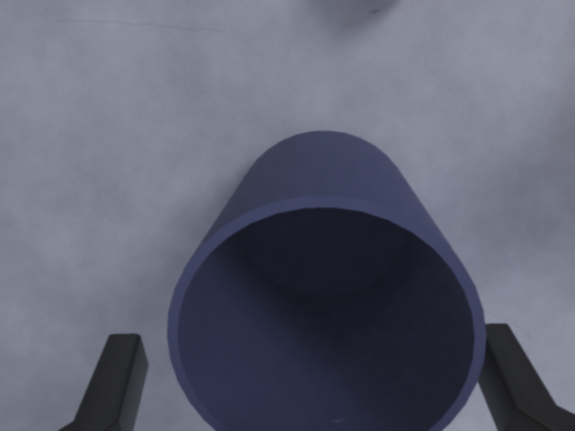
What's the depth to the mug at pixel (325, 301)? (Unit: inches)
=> approximately 9.4 in
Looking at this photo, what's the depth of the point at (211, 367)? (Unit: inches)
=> approximately 6.1 in
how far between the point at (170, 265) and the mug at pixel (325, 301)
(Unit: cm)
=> approximately 8.2 cm
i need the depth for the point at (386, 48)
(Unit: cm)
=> approximately 21.0 cm
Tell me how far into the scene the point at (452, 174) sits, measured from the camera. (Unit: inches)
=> approximately 8.9 in
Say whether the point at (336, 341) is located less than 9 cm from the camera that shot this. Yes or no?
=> no
